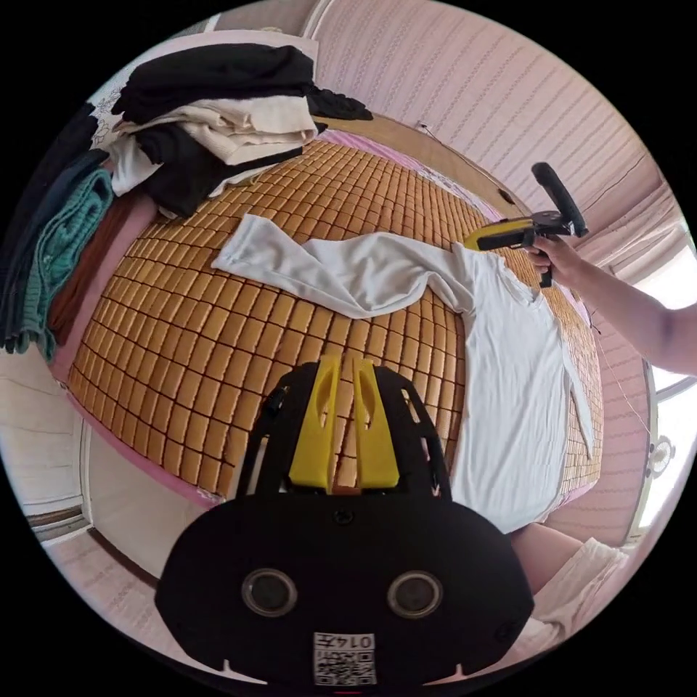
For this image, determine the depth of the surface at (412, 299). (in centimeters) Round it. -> 29
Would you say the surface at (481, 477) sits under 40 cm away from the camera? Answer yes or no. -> Yes.
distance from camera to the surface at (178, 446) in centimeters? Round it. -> 16
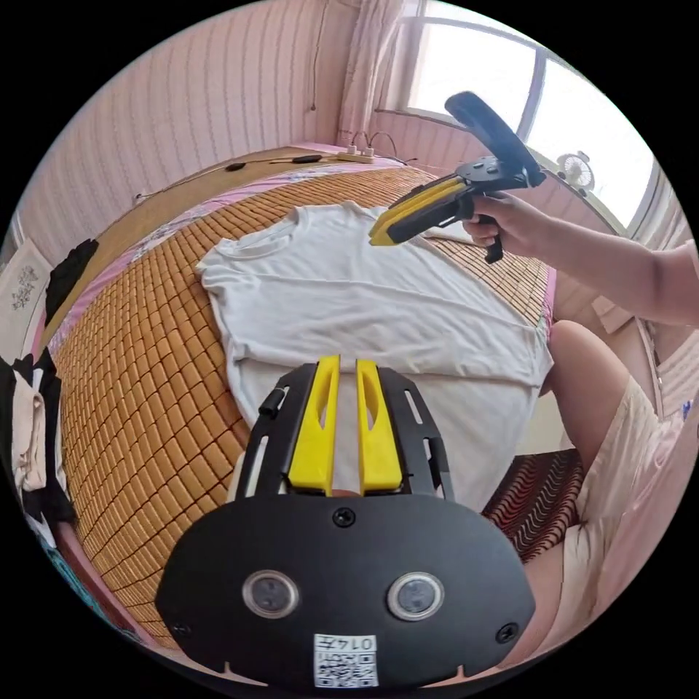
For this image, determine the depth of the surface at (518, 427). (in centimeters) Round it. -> 24
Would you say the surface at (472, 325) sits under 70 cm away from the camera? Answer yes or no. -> Yes.
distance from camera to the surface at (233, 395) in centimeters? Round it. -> 22
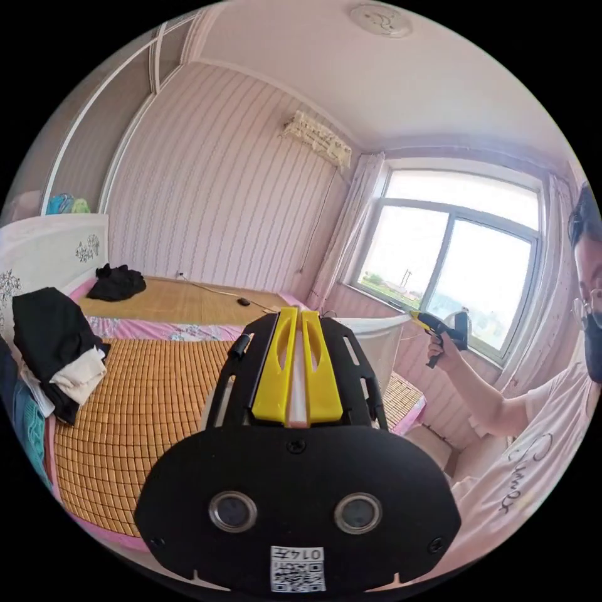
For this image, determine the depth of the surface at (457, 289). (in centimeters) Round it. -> 155
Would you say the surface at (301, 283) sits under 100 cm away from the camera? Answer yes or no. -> No.
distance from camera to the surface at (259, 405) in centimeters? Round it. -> 6
